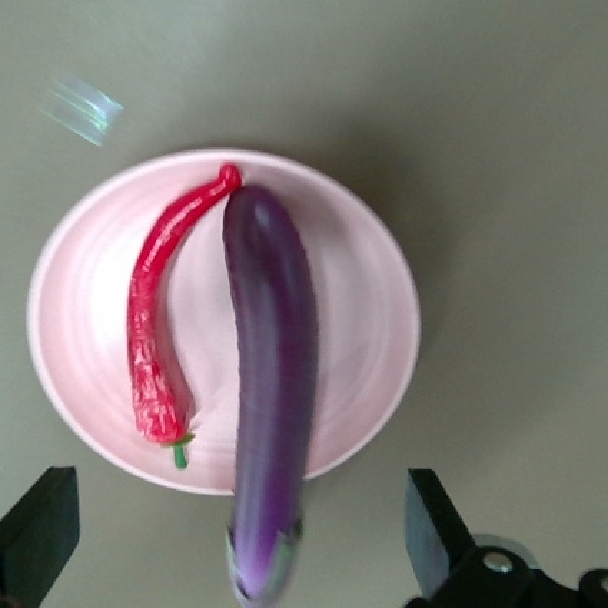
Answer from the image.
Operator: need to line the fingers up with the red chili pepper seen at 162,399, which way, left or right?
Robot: Looks like left.
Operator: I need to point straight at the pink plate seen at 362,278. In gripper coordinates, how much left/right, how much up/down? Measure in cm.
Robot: It's 5.4 centimetres to the right and 4.7 centimetres up.
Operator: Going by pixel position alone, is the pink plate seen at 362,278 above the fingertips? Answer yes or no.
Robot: Yes.
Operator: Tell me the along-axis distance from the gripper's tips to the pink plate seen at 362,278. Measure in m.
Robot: I'd say 0.131 metres.
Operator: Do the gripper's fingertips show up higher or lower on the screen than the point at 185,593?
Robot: In the image, the gripper's fingertips appear higher than the point at 185,593.
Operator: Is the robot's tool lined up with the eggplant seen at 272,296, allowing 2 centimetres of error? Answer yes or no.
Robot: No.
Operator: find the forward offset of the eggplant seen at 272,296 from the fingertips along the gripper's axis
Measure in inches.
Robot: Around 3.2 inches to go.
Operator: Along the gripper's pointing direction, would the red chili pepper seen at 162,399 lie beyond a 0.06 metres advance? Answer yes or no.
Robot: Yes.
